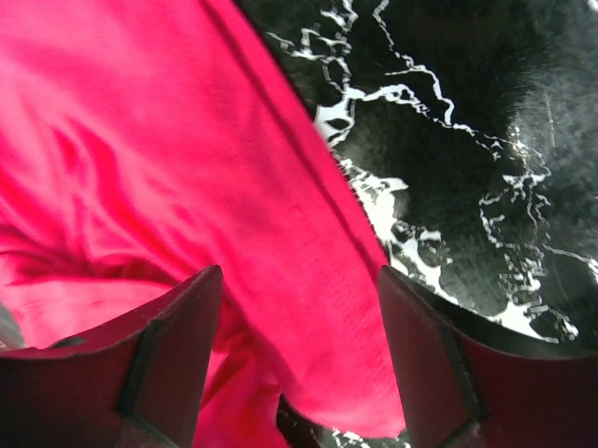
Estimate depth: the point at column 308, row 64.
12.3 centimeters
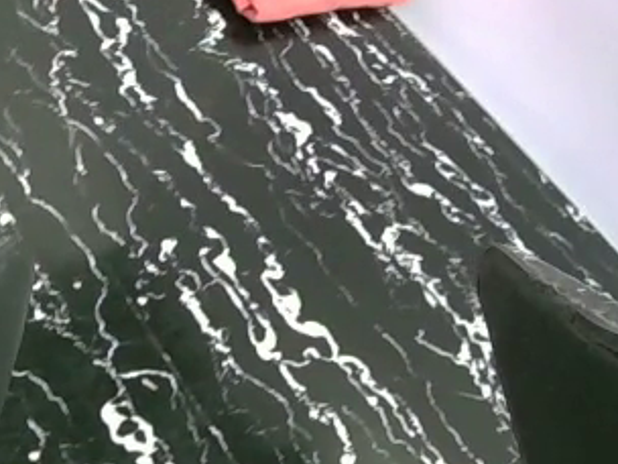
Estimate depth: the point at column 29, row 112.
63.8 centimeters
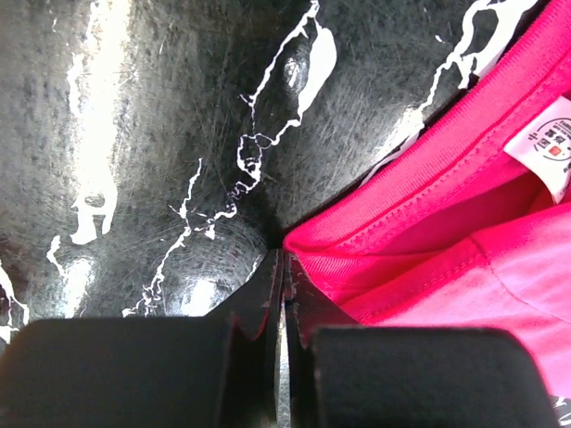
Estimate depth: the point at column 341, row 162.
13.2 centimeters
